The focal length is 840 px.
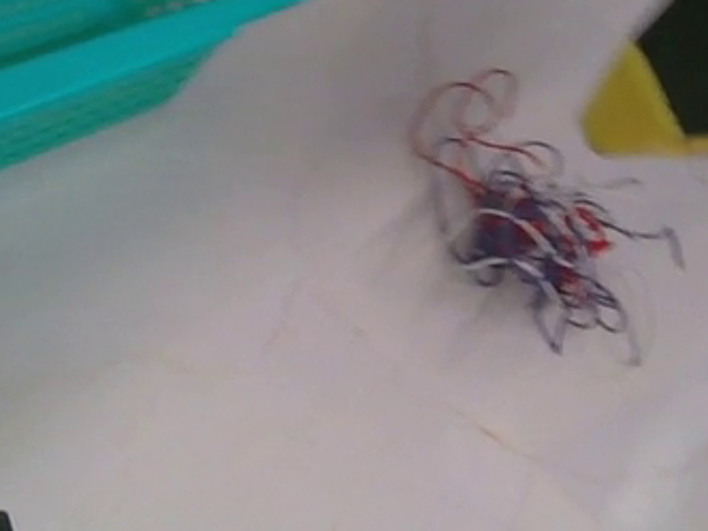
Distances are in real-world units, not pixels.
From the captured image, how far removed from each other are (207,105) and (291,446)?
17.1 cm

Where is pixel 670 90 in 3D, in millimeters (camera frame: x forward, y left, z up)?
(249, -95, 53)

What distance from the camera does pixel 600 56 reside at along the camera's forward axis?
0.544 meters

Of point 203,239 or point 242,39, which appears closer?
point 203,239

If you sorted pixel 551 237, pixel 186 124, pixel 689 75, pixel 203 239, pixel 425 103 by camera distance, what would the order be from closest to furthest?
1. pixel 689 75
2. pixel 203 239
3. pixel 186 124
4. pixel 551 237
5. pixel 425 103

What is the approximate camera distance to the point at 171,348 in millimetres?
342

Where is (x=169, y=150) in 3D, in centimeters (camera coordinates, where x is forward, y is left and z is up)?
(38.7, 8.5, 5.3)

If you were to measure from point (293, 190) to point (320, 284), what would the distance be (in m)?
0.050

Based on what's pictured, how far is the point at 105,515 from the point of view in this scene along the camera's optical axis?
0.304m

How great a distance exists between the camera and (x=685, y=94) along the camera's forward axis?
247 millimetres

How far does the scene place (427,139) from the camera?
0.450 metres

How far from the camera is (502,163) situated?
1.519 feet

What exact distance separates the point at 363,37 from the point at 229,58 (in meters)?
0.085

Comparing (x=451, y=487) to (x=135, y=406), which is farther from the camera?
(x=451, y=487)

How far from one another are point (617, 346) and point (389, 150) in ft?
0.510

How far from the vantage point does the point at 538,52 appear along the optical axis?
1.714ft

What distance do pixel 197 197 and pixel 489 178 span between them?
162mm

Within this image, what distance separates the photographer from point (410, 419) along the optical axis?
36.7cm

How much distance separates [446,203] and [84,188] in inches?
7.06

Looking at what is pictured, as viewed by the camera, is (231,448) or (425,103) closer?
(231,448)

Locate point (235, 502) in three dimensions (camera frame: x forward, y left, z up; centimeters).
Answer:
(32.3, 4.5, -9.0)

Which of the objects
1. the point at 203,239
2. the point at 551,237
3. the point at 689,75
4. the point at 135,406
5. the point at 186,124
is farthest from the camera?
the point at 551,237

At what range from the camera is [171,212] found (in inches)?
14.66
